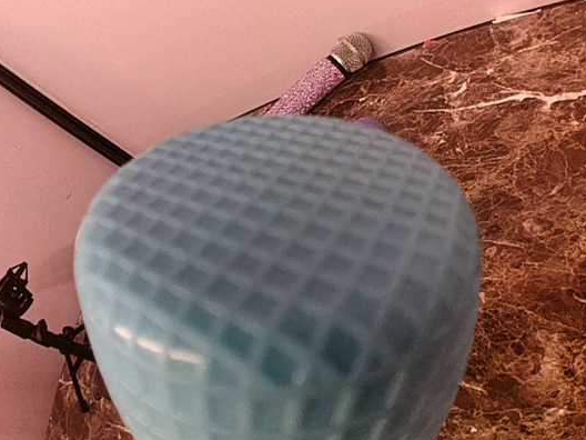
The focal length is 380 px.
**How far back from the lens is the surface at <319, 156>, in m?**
It's roughly 0.06 m from the lens.

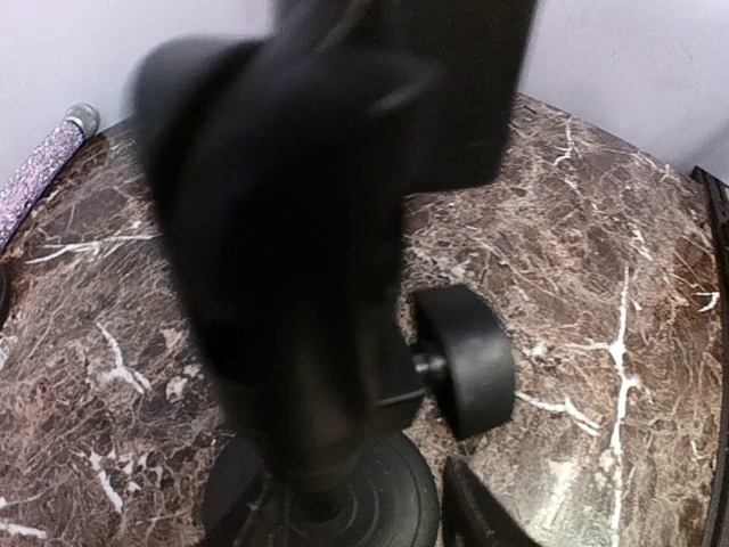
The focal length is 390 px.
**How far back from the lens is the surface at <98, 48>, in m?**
It's roughly 0.36 m from the lens.

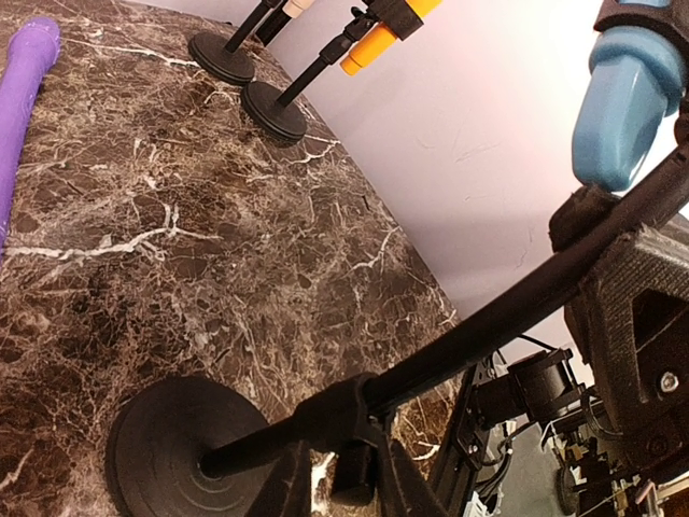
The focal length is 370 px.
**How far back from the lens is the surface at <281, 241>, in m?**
It's roughly 0.36 m from the lens.

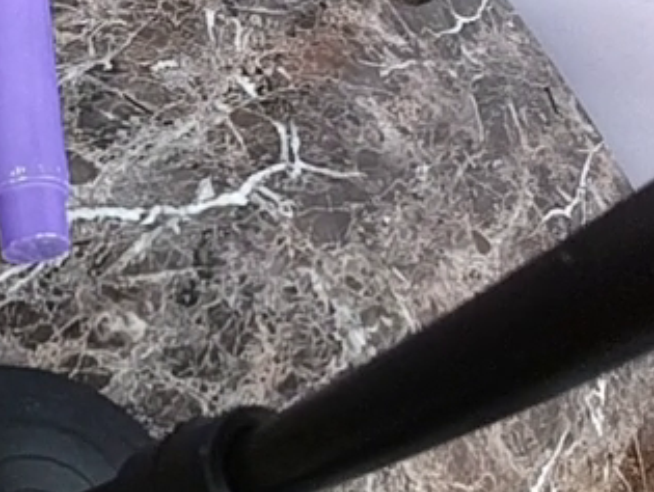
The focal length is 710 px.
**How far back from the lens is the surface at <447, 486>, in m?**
It's roughly 0.32 m from the lens.

